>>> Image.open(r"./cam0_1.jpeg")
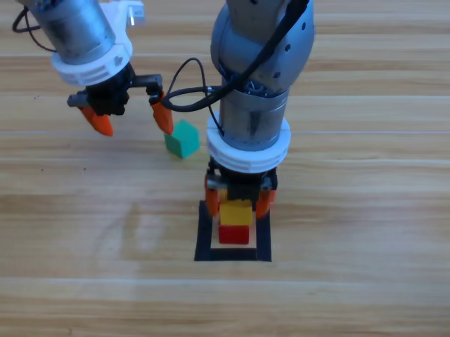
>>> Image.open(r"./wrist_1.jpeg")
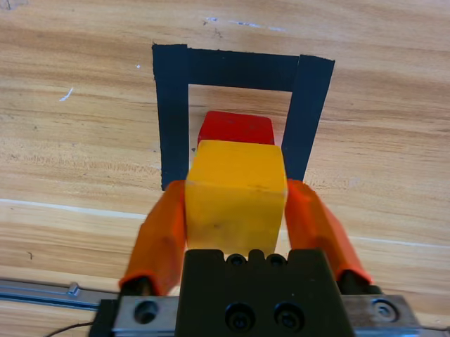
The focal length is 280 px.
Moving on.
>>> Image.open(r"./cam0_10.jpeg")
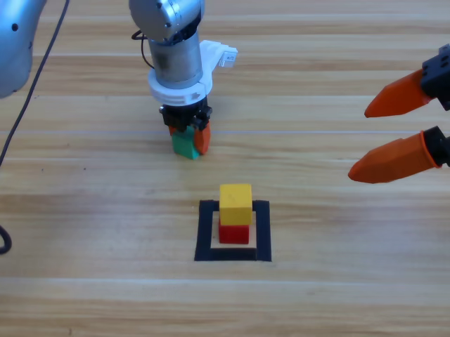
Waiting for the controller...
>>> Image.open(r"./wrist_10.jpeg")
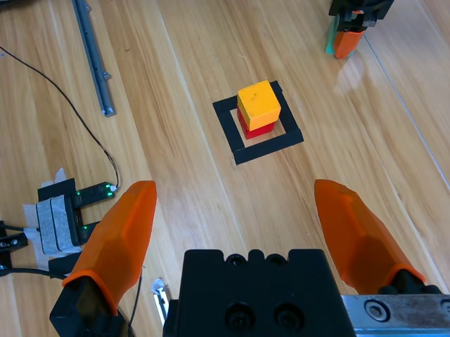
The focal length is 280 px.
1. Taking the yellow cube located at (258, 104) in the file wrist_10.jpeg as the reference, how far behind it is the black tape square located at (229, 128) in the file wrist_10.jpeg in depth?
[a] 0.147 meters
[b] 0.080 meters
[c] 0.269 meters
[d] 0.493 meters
b
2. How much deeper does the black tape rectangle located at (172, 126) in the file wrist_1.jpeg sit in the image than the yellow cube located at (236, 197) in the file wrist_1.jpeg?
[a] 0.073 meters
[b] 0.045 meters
a
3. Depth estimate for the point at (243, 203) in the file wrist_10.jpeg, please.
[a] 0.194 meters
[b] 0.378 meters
b
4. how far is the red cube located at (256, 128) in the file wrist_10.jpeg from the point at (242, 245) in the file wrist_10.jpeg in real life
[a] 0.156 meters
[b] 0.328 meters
a
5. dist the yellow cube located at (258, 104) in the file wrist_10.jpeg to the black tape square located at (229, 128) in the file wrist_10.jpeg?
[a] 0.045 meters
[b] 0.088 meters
b
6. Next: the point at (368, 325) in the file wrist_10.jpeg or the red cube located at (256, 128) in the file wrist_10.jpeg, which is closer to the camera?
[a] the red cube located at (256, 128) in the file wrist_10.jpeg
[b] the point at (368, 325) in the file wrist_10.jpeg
b
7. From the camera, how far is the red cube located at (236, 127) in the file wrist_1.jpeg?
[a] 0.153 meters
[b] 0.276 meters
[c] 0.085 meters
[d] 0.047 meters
a
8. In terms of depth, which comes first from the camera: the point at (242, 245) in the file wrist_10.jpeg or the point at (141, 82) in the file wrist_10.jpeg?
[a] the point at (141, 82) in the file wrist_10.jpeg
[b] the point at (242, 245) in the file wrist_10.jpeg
b
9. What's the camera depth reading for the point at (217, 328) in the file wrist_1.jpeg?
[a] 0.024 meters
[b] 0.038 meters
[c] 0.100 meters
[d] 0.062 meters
d
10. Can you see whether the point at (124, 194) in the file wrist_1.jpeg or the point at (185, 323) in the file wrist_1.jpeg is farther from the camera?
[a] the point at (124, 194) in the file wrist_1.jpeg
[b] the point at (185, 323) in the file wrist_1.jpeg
a
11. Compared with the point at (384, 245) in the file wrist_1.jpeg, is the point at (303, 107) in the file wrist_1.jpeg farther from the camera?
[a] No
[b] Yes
a
